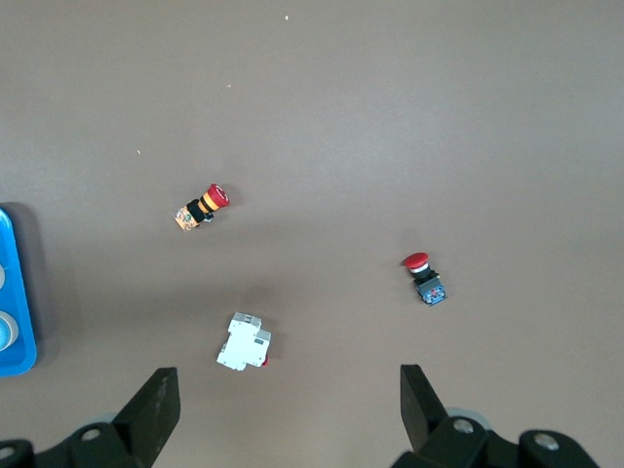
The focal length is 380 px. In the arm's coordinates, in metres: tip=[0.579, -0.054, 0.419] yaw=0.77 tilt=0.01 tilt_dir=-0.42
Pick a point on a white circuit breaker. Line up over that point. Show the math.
White circuit breaker: pixel (246, 348)
Spot straight below the gripper: (303, 239)
Offset right in the image ≈ -0.087 m
Offset up in the image ≈ -0.162 m
Image right, in the arm's axes = (cos(yaw), sin(yaw)) = (cos(0.77), sin(0.77)) = (0.718, 0.696)
Image up, in the arm's axes = (-sin(yaw), cos(yaw)) = (-0.696, 0.718)
Move = offset right × image right + offset up × image up = -0.087 × (0.718, 0.696) + (-0.162) × (-0.696, 0.718) = (0.050, -0.177) m
Goal = tip + move = (0.579, -0.054) + (0.050, -0.177) = (0.629, -0.231) m
Distance to move = √(0.050² + (-0.177)²) = 0.184 m
Already lined up (within 0.02 m)? 0.184 ≥ 0.02, so no
